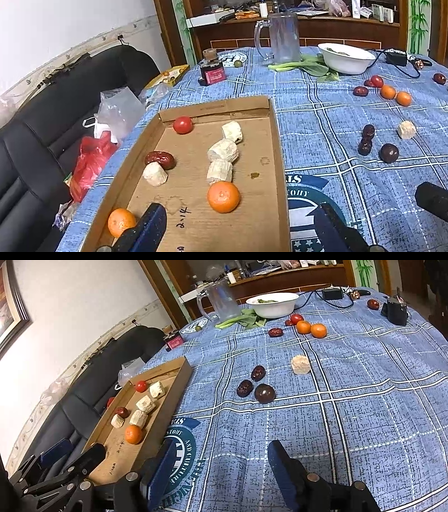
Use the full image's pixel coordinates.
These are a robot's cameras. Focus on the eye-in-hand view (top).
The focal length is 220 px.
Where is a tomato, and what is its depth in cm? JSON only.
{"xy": [183, 124], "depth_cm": 35.7}
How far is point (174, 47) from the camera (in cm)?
144.6
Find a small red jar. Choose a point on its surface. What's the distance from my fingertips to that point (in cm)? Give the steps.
Where the fingertips would meet: pixel (240, 203), depth: about 13.1 cm
Small red jar: pixel (211, 72), depth: about 50.6 cm
Ahead = object depth - fingertip depth = 50.6 - 13.1 = 37.5 cm
Right of the fingertips: about -6.9 cm
Down from the fingertips: about -21.3 cm
Total distance = sqrt(ahead^2 + right^2 + down^2) = sqrt(37.5^2 + (-6.9)^2 + (-21.3)^2) = 43.7 cm
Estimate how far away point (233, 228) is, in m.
0.214
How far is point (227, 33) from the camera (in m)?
1.153
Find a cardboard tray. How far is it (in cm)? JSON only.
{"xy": [279, 156], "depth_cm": 24.6}
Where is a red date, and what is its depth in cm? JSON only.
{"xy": [160, 158], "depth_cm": 28.7}
